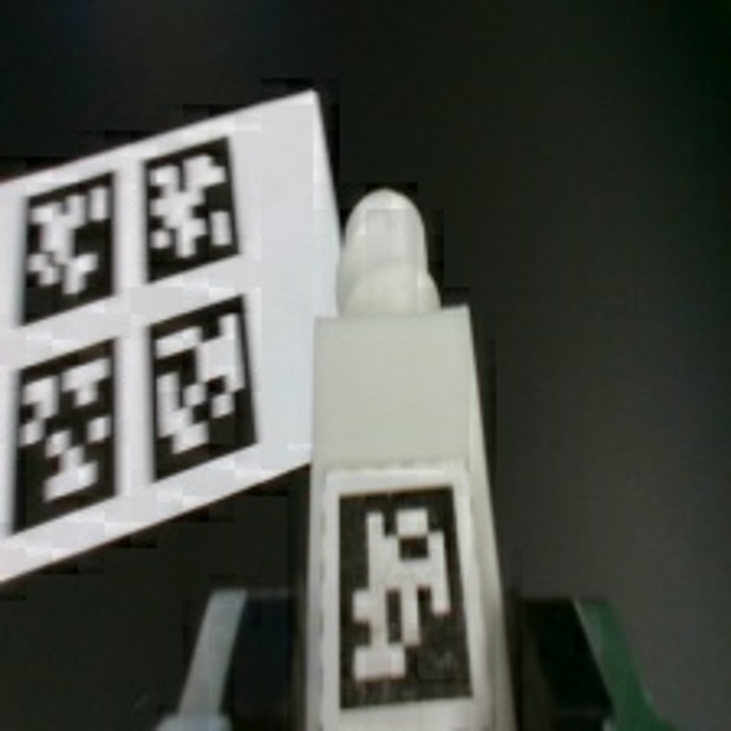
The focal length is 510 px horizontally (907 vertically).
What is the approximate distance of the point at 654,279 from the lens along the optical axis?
0.256 metres

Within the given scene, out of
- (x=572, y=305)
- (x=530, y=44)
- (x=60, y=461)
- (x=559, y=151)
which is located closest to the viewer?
(x=60, y=461)

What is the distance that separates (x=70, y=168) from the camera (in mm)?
278

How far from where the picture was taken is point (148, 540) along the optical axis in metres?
0.218

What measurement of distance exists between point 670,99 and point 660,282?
7.7cm

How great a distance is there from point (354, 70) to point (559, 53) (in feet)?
0.398

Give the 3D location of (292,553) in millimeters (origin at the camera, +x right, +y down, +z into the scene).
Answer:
(-33, 46, 216)

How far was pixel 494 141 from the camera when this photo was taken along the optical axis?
0.931ft

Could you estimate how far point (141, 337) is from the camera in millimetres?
246

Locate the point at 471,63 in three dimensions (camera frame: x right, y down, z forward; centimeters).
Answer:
(5.9, -9.8, 30.3)

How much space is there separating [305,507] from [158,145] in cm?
14.8

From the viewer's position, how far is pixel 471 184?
27.5 centimetres

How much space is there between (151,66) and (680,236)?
0.966ft

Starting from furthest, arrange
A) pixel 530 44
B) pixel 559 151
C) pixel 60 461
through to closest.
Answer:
pixel 530 44 → pixel 559 151 → pixel 60 461

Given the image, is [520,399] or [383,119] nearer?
[520,399]

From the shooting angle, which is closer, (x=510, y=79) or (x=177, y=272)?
(x=177, y=272)

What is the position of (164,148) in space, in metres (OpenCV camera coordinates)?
(-0.112, -0.065, 0.282)

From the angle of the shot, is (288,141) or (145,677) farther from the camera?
(288,141)

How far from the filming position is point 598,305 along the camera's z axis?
25.2 cm

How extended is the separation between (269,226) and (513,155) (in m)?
0.133

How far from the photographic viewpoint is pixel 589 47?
0.306 meters

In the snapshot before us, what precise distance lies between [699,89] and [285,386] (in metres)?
0.253

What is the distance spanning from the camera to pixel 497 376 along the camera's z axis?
0.788ft
